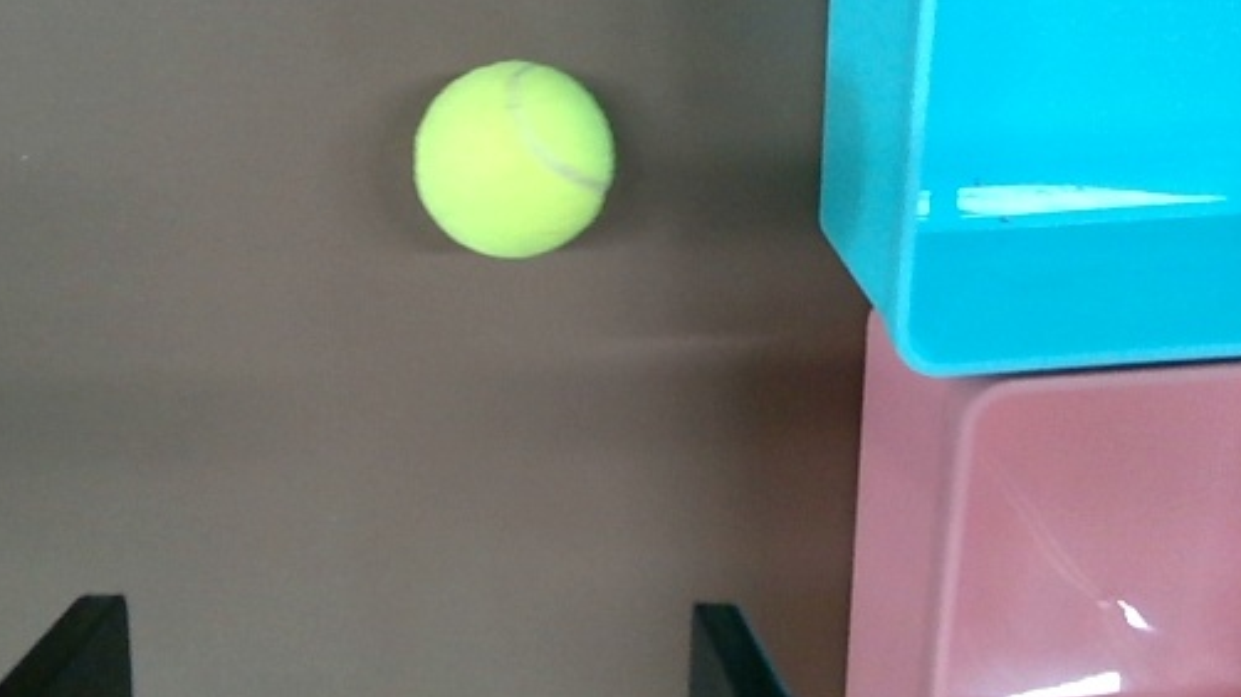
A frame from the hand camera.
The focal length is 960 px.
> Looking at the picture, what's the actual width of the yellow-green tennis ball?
66 mm.
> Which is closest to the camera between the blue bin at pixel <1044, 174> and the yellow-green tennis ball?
The yellow-green tennis ball.
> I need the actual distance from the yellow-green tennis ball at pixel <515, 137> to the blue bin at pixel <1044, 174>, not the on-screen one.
216 mm.
